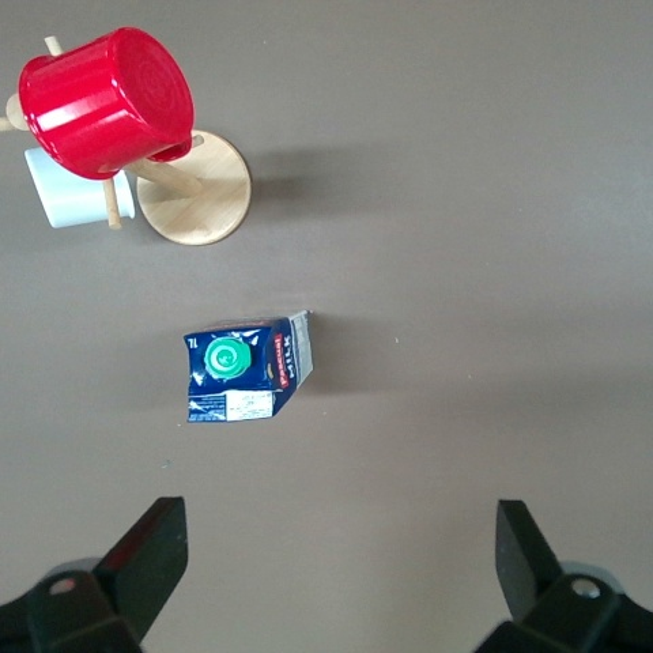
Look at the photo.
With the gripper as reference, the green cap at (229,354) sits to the left.
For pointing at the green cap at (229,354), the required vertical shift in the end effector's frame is up.
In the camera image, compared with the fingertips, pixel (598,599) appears lower.
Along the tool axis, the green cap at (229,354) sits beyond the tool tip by 24.8 centimeters.
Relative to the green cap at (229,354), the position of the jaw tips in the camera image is lower.
